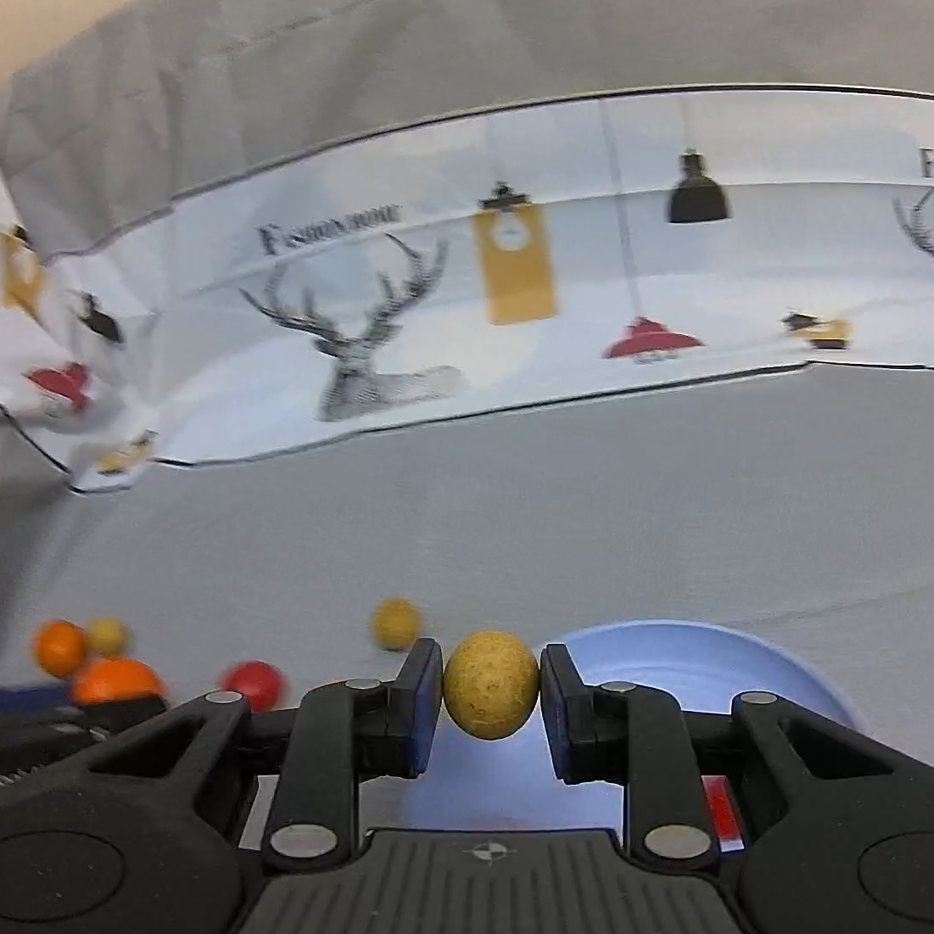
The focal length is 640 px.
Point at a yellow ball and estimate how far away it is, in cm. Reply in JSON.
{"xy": [490, 680], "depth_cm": 12.8}
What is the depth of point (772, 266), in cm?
51.5
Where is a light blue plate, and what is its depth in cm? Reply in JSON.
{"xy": [477, 784], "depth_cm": 26.9}
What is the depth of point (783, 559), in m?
0.33
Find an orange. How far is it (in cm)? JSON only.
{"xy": [62, 645], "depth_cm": 34.1}
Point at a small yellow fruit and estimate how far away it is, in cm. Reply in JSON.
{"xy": [109, 634], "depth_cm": 35.3}
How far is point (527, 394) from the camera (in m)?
0.48
